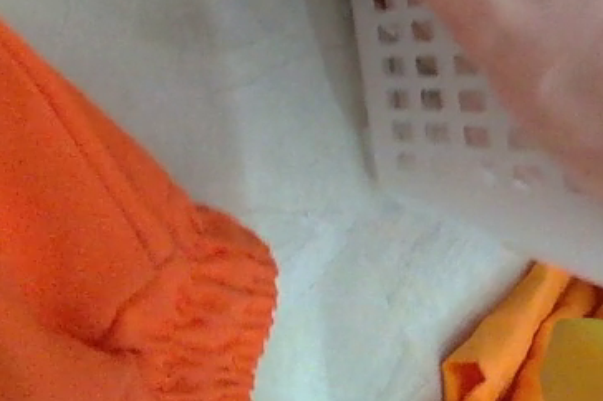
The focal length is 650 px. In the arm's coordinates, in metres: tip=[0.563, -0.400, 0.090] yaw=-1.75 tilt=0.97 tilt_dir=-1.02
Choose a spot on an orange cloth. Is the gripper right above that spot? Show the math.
Orange cloth: pixel (91, 312)
Where the gripper would land: (32, 313)
Error right in the picture ≈ 0.013 m
Error up in the picture ≈ -0.001 m
Picture right, in the arm's axes = (cos(yaw), sin(yaw)) = (cos(-1.75), sin(-1.75)) = (-0.178, -0.984)
Picture up, in the arm's axes = (-sin(yaw), cos(yaw)) = (0.984, -0.178)
Move = error right × picture right + error up × picture up = 0.013 × (-0.178, -0.984) + (-0.001) × (0.984, -0.178) = (-0.003, -0.013) m
New position = tip + move = (0.563, -0.400) + (-0.003, -0.013) = (0.560, -0.413) m
Distance to move = √((-0.003)² + (-0.013)²) = 0.013 m
Lined up (within 0.02 m)? 0.013 < 0.02, so yes
